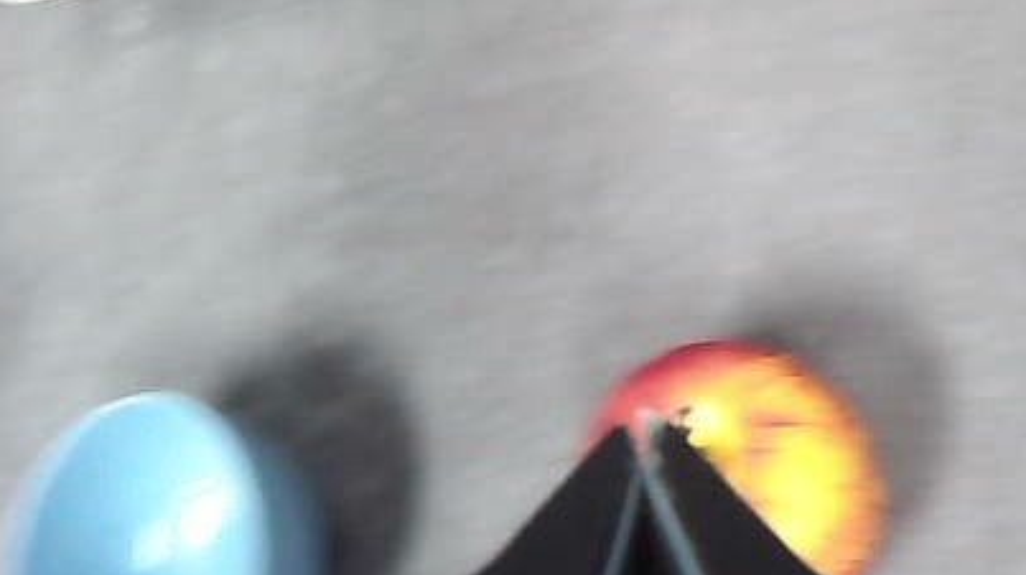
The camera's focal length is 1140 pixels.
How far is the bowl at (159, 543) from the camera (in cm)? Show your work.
Actual size ≈ 11.0 cm
Opposite edges: (14, 545), (316, 523)
Size in the image = √((316 - 14)² + (545 - 523)²) = 303 px
Distance from the camera = focal length × actual size / size in the image = 1140 × 11.0 / 303 = 41.4 cm
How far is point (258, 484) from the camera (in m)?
0.371
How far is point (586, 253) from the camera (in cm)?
39.1
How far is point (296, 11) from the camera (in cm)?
49.3
